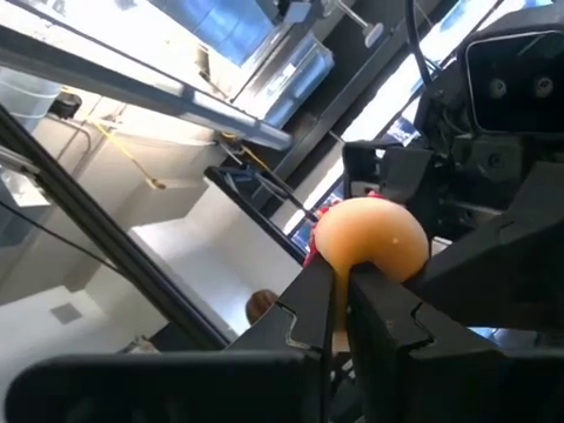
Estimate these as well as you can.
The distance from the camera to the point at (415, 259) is 10.0 cm.
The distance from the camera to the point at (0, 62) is 119.5 cm.
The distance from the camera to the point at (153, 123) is 328.1 cm.
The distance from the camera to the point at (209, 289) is 398.1 cm.
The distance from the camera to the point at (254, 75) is 327.0 cm.
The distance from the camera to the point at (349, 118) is 417.3 cm.
